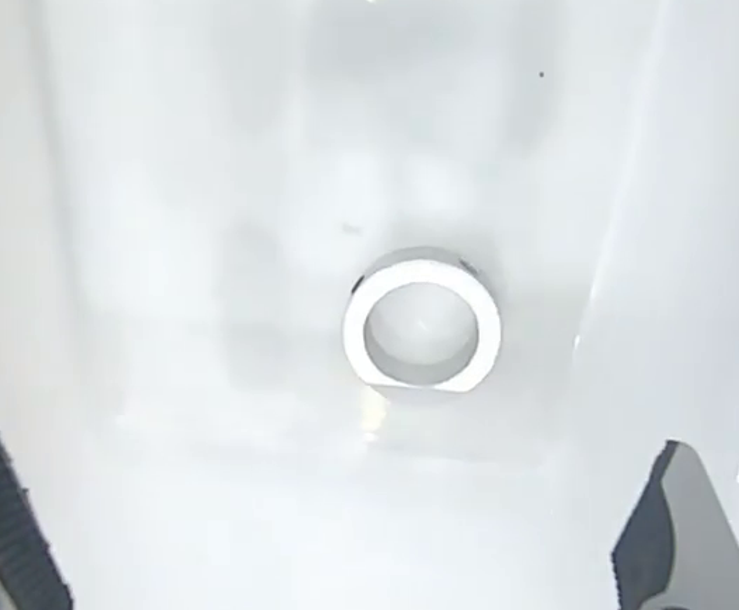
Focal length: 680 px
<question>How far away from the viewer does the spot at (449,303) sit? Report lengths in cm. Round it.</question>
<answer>Depth: 22 cm.</answer>
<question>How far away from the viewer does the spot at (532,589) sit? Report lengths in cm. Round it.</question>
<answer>Depth: 26 cm.</answer>
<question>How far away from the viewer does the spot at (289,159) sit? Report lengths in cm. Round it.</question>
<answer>Depth: 21 cm.</answer>
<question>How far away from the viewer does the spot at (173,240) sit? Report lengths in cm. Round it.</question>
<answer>Depth: 22 cm.</answer>
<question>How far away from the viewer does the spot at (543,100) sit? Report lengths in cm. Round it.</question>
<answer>Depth: 20 cm.</answer>
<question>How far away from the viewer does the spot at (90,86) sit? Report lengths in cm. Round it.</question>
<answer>Depth: 21 cm.</answer>
